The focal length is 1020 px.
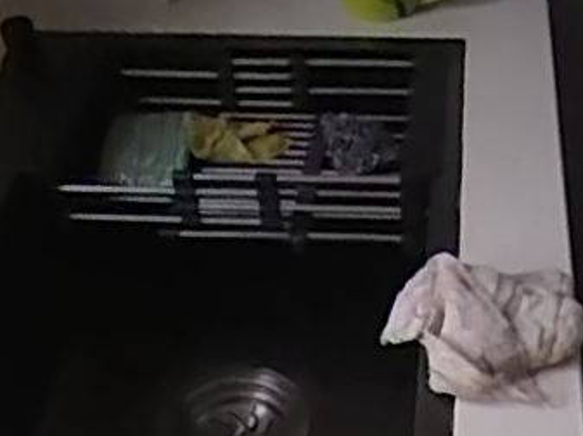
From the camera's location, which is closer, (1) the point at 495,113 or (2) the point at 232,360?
(2) the point at 232,360

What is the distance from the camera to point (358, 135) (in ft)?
3.411

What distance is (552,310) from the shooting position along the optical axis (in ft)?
2.295

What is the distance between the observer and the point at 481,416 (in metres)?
0.671

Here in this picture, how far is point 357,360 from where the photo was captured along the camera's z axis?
100.5 cm

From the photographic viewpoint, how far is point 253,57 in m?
1.100

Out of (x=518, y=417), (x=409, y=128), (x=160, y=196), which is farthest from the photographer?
(x=409, y=128)

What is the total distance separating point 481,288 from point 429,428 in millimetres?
110

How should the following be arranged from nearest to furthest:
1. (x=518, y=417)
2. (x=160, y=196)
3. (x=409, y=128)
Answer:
(x=518, y=417) < (x=160, y=196) < (x=409, y=128)

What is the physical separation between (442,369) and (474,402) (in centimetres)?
3.1

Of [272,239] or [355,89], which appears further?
[355,89]

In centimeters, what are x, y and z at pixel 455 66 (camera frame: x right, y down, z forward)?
(17.7, -16.3, 110.2)

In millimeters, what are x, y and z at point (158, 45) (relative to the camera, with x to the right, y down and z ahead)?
(-139, -181, 1122)

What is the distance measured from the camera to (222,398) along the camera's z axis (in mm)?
1005

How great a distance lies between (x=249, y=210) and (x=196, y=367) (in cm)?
16.7

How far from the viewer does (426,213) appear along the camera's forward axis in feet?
3.044

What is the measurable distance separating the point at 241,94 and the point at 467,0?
11.02 inches

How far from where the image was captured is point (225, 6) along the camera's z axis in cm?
119.0

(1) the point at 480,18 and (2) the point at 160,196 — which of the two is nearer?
(2) the point at 160,196

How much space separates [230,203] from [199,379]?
7.02 inches

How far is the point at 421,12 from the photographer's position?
1132mm

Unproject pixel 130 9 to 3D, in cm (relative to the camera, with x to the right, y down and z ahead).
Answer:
(-18.2, -23.8, 122.4)

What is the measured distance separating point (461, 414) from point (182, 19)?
68.9 cm
